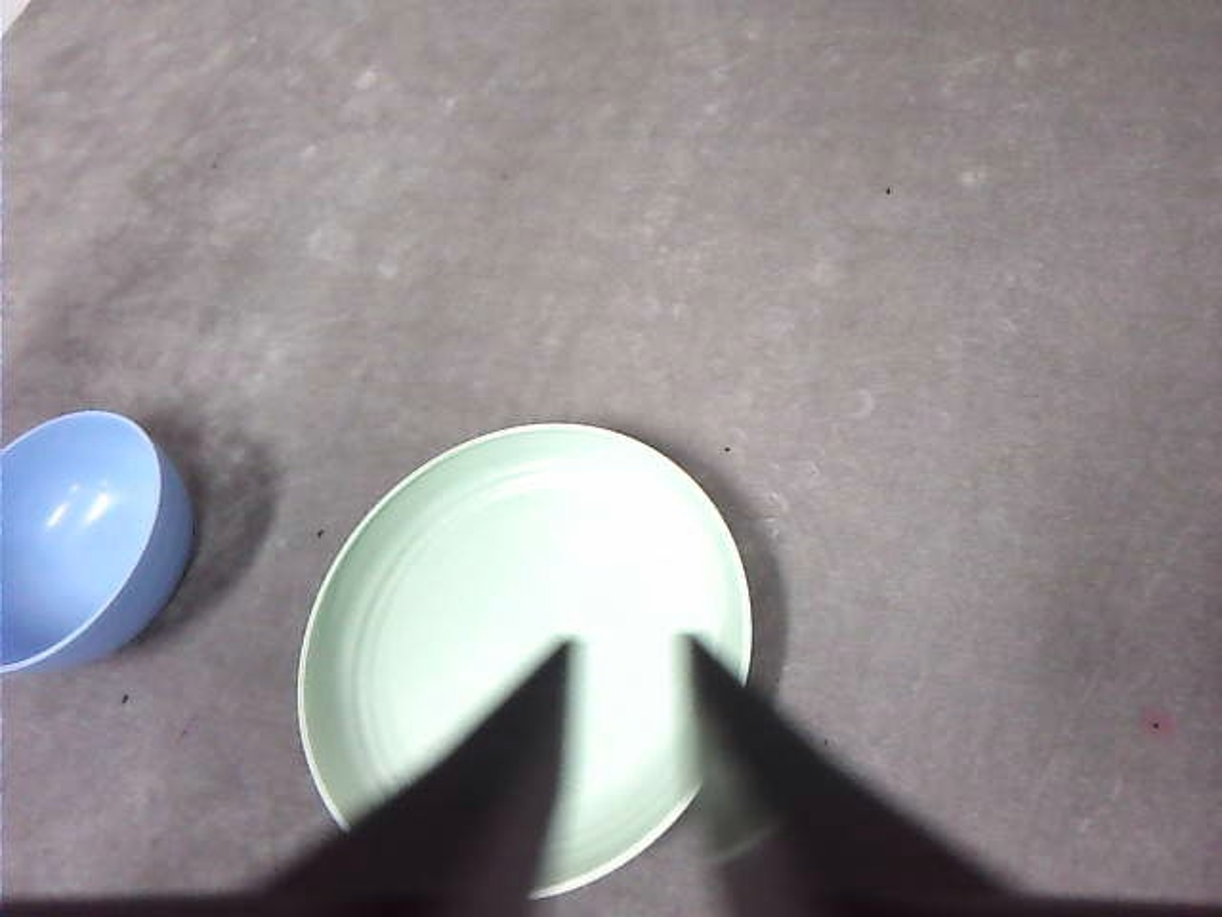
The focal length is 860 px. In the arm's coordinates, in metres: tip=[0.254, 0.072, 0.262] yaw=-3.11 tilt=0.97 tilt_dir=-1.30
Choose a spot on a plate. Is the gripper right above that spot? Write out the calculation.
Plate: at (514, 554)
Spot straight below the gripper: (827, 868)
Offset right in the image: about -0.129 m
Offset up in the image: about 0.134 m
Image right, in the arm's axes = (cos(yaw), sin(yaw)) = (cos(-3.11), sin(-3.11)) = (-1.000, -0.032)
Image up, in the arm's axes = (-sin(yaw), cos(yaw)) = (0.032, -1.000)
Move = offset right * image right + offset up * image up = -0.129 * (-1.000, -0.032) + 0.134 * (0.032, -1.000) = (0.133, -0.130) m
Goal = tip + move = (0.254, 0.072) + (0.133, -0.130) = (0.387, -0.058) m
Length of the move = sqrt(0.133^2 + (-0.130)^2) = 0.186 m
Lined up (within 0.02 m)? 0.186 >= 0.02, so no
